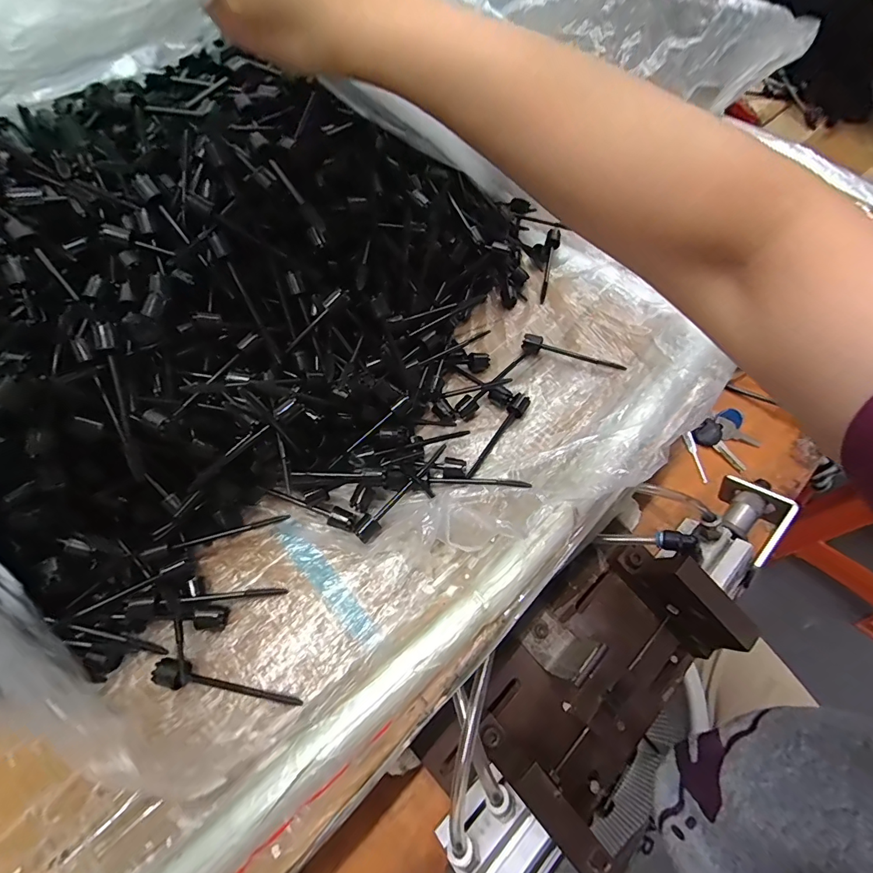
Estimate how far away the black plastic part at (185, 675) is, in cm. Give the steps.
Edges: (150, 675), (298, 697)
Physical size ~ 8.5 cm
Apparent size = sqrt((298 - 150)**2 + (697 - 675)**2) = 150 px
Focal length ~ 430 px
Depth = focal length * physical size / apparent size = 430 * 8.5 / 150 = 24.4 cm
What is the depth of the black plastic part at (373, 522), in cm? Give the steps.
Edges: (353, 532), (445, 447)
Physical size ~ 8.8 cm
Apparent size = sqrt((445 - 353)**2 + (532 - 447)**2) = 125 px
Depth = focal length * physical size / apparent size = 430 * 8.8 / 125 = 30.3 cm
